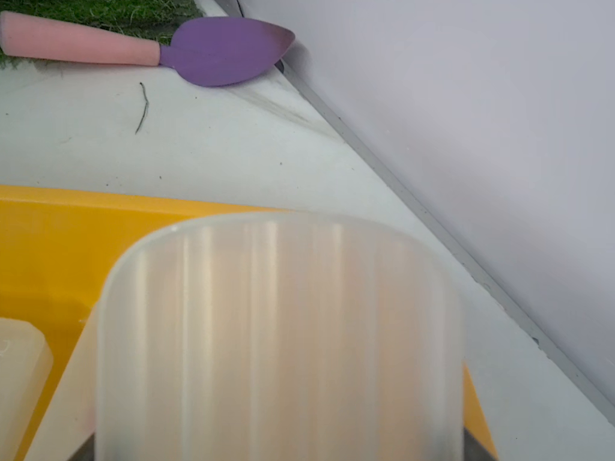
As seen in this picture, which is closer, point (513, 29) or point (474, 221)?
point (513, 29)

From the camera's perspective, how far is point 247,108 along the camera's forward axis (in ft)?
1.021

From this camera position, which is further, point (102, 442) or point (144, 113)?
point (144, 113)

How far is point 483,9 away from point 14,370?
0.969 ft

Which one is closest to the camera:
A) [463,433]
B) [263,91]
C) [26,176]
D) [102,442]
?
[102,442]

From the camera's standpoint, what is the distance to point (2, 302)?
171mm

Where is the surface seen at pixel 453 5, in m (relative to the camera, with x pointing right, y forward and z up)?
(0.089, 0.257, 0.131)

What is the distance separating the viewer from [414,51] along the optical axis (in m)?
0.288

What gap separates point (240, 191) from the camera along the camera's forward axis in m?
0.265

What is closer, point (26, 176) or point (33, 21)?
point (26, 176)

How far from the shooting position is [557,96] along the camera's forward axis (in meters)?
0.235

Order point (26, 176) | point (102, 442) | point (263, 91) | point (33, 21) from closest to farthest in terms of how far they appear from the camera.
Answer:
point (102, 442) → point (26, 176) → point (33, 21) → point (263, 91)

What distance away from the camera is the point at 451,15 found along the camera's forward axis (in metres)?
0.260

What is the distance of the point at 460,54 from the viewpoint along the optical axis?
0.870 feet

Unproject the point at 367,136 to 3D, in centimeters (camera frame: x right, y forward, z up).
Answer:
(4.8, 33.6, 7.2)

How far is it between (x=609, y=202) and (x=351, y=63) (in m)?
0.197

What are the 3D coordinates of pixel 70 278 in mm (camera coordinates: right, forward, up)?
(-105, 170, -20)

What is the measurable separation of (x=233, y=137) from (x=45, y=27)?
0.146 meters

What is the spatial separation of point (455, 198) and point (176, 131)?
0.207 metres

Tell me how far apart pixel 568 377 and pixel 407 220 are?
0.126 m

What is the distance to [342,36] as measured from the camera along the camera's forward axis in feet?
1.083

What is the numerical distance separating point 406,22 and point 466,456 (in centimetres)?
26.8

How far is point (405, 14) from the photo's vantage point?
0.927 feet
